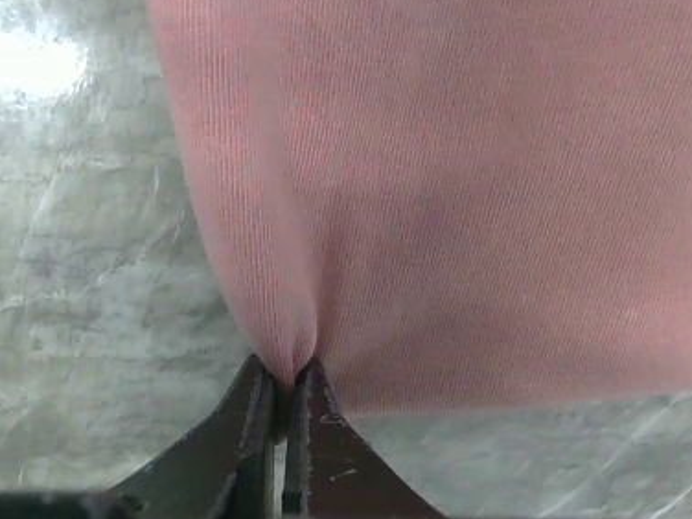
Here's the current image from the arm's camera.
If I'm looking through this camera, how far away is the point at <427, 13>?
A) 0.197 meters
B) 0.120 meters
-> B
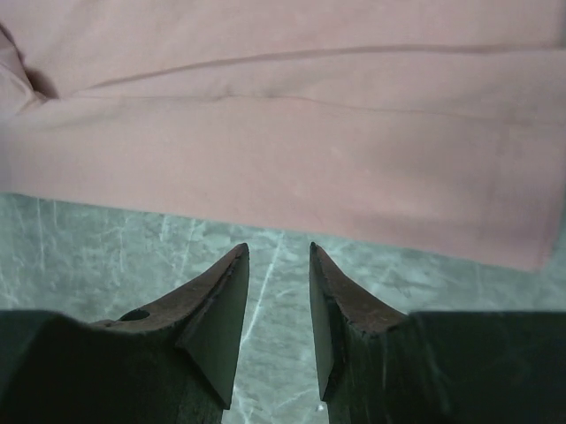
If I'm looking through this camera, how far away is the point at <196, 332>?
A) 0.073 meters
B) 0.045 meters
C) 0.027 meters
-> A
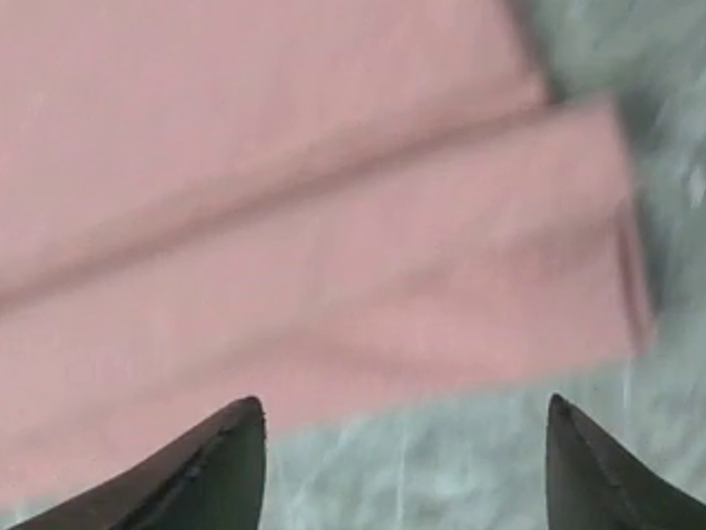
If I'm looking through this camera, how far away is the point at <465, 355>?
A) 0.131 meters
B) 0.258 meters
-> B
